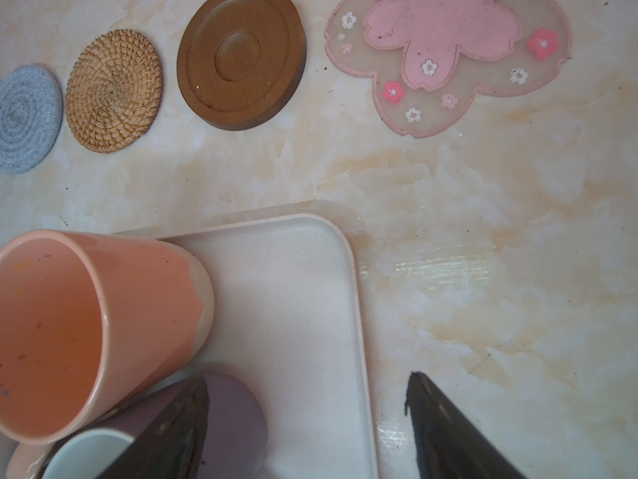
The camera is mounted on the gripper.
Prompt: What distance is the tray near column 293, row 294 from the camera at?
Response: about 19.6 centimeters

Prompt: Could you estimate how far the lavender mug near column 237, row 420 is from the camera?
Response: about 16.3 centimeters

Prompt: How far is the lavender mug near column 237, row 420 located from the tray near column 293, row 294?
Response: about 7.8 centimeters

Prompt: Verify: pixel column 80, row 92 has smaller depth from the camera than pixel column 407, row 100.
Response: no

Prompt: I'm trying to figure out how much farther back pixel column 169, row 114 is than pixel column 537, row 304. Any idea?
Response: about 6.3 centimeters

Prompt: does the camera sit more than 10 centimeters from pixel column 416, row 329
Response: yes

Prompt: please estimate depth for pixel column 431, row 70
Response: about 19.2 centimeters

